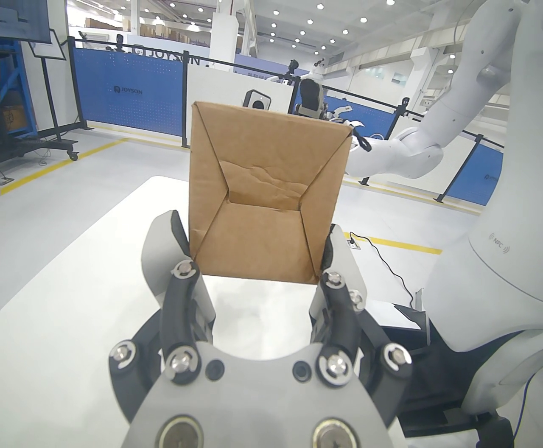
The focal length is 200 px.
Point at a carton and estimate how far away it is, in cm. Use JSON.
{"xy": [262, 190], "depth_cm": 10.4}
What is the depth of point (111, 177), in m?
1.879
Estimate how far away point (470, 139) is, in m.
3.004
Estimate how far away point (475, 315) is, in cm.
32.1
